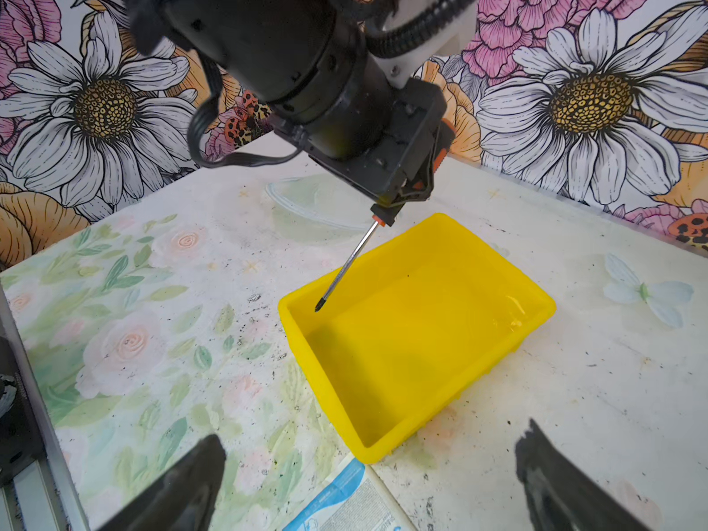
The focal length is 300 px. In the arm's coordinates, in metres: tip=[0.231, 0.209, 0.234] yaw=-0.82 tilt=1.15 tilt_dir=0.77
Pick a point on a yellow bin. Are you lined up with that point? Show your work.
Yellow bin: pixel (430, 307)
Where the gripper would land if it went straight down: (382, 507)
Gap right in the image ≈ 0.070 m
Gap up in the image ≈ 0.198 m
Image right, in the arm's axes = (cos(yaw), sin(yaw)) = (cos(-0.82), sin(-0.82)) = (0.682, -0.731)
Image up, in the arm's axes = (-sin(yaw), cos(yaw)) = (0.731, 0.682)
Move = gap right × image right + gap up × image up = 0.070 × (0.682, -0.731) + 0.198 × (0.731, 0.682) = (0.192, 0.084) m
New position = tip + move = (0.231, 0.209) + (0.192, 0.084) = (0.423, 0.293) m
Distance to move = √(0.192² + 0.084²) = 0.210 m
Lined up (within 0.02 m)? 0.210 ≥ 0.02, so no
